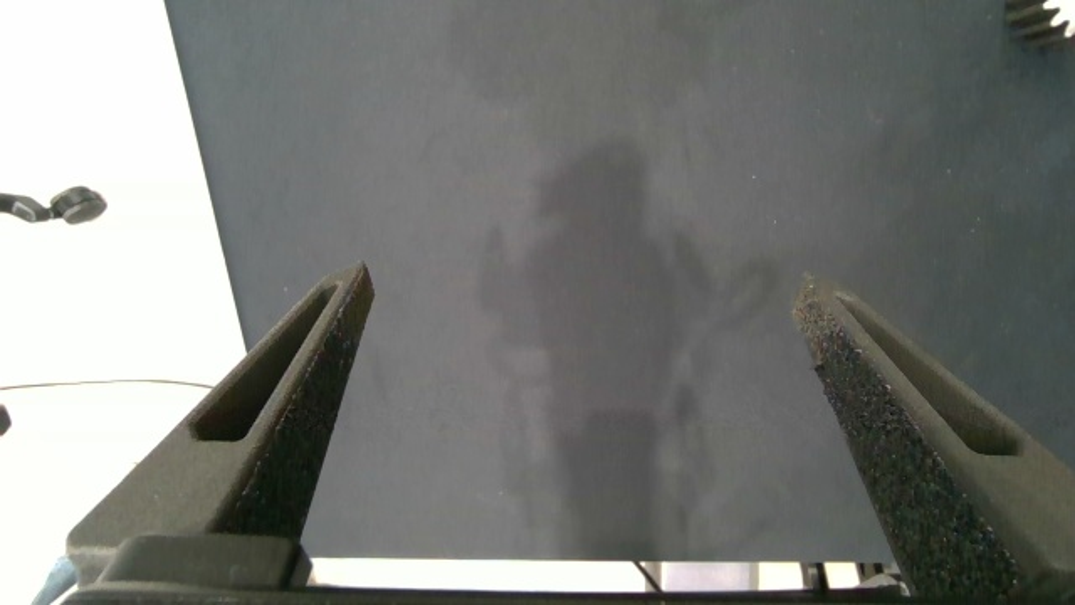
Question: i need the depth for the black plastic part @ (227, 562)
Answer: ~5.8 cm

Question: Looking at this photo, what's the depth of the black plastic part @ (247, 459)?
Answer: ~7.2 cm

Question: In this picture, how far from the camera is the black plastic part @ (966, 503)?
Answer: ~7.1 cm

